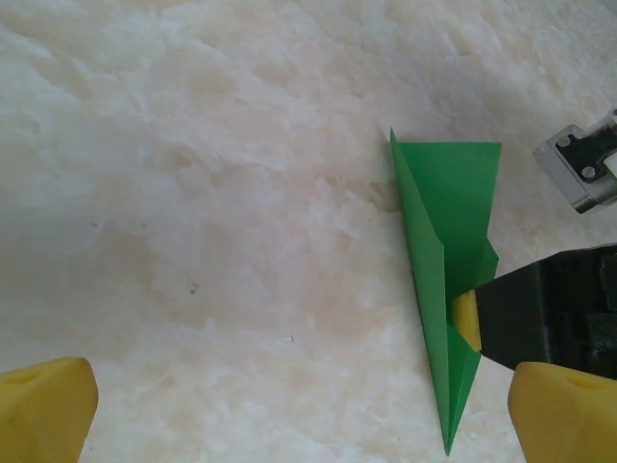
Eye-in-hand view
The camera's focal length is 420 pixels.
Estimate the camera's range to the point at (255, 47). (in centimeters)
25.9 centimeters

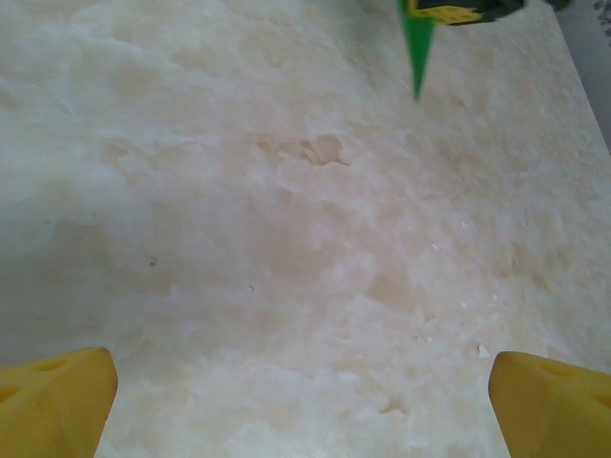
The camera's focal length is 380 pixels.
Estimate the camera's range to the point at (83, 309). (in centimeters)
18.2 centimeters

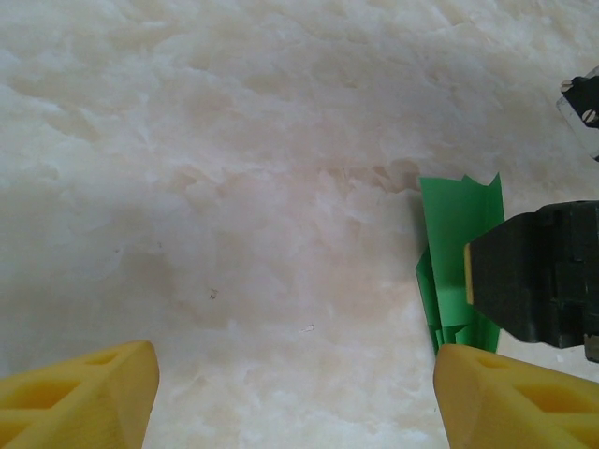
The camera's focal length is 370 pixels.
Estimate the camera's range to the point at (376, 328). (in centimeters)
22.3 centimeters

